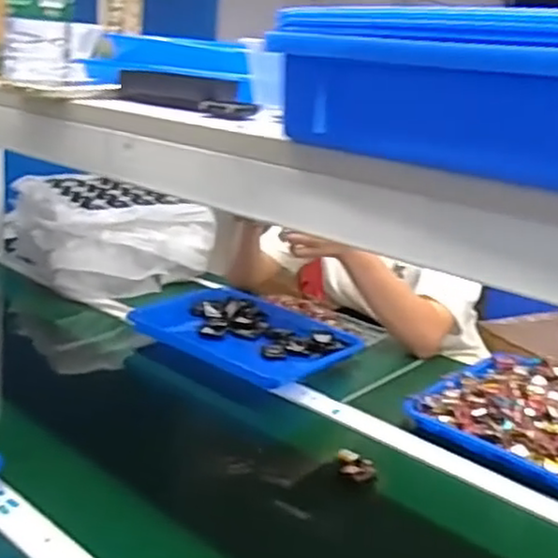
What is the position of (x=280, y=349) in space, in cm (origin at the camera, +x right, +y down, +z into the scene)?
(0.1, 10.5, 106.6)

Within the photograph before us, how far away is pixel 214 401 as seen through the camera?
1043 mm

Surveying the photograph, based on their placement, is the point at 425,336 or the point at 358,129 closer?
the point at 358,129

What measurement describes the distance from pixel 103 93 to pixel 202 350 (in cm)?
55.5

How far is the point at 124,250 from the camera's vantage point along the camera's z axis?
126.6 centimetres

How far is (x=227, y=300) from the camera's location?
3.902 feet

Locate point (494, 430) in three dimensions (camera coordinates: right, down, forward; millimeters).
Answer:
(266, 186, 900)

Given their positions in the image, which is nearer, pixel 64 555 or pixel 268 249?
pixel 64 555

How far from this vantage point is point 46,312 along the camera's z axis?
1399 mm

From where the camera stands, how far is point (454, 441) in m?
0.897

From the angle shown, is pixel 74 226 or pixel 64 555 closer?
pixel 64 555

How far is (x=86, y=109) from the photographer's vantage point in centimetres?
53.8

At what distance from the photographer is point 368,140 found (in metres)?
0.394

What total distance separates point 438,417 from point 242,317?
368 mm

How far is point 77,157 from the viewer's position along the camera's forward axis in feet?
1.866

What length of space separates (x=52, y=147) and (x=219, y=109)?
17.0 centimetres

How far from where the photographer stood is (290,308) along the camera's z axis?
121.9 cm

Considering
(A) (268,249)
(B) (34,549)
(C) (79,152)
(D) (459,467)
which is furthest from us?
(A) (268,249)

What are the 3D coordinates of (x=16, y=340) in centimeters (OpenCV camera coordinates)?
(-55.9, 13.0, 147.5)

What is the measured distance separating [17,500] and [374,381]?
0.545 m

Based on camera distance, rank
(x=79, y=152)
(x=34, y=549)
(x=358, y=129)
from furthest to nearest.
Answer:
(x=34, y=549)
(x=79, y=152)
(x=358, y=129)

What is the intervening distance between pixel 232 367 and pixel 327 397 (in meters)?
0.139

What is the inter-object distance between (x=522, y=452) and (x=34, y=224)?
36.04 inches
